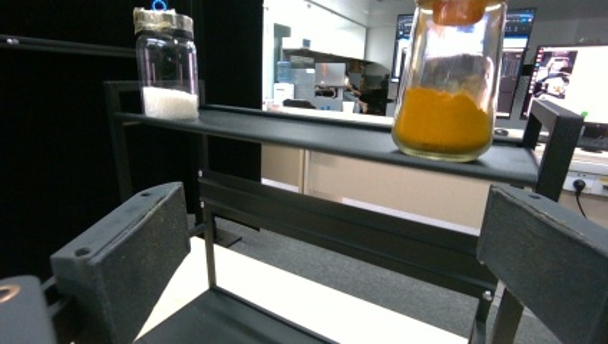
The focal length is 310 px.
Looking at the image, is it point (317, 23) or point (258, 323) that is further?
point (317, 23)

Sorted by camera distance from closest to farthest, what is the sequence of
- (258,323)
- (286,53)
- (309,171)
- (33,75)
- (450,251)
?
(450,251) < (258,323) < (33,75) < (309,171) < (286,53)

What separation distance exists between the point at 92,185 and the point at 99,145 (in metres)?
0.152

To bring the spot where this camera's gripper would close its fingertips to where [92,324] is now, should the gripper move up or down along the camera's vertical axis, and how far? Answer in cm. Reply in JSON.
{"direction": "down", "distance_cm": 2.3}

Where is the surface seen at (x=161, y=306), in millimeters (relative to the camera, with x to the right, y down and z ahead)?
(-210, 198, 459)

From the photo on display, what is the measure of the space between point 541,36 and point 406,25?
2.452 m

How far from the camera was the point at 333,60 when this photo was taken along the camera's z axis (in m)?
5.017

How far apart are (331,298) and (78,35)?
122.6 cm

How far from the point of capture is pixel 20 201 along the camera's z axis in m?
0.967

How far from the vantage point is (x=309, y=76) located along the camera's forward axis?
4.493 m

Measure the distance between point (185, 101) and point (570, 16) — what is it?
602.1 cm

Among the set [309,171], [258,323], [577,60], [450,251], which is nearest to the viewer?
[450,251]

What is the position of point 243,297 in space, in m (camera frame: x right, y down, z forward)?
(-0.091, 0.188, 0.467)

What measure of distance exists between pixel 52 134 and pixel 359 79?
491.4 centimetres

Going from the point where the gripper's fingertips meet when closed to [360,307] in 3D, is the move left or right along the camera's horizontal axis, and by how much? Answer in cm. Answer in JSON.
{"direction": "right", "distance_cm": 7.8}

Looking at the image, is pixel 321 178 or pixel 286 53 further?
pixel 286 53

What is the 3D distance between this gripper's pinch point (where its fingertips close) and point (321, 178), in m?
1.624

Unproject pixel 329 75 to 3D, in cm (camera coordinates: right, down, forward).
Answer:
(36.4, -138.9, 447.2)

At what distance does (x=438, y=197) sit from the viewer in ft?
4.618

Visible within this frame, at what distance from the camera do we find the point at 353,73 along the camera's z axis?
206.01 inches

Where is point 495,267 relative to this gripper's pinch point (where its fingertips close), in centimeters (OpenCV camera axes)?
(4.7, 2.1, -2.3)

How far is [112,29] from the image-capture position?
1178 millimetres

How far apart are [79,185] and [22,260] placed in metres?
0.282

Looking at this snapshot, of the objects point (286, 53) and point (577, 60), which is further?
point (286, 53)

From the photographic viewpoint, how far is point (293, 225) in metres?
0.343

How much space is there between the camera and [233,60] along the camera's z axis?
1.411 m

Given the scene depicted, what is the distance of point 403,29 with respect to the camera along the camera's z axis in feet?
12.472
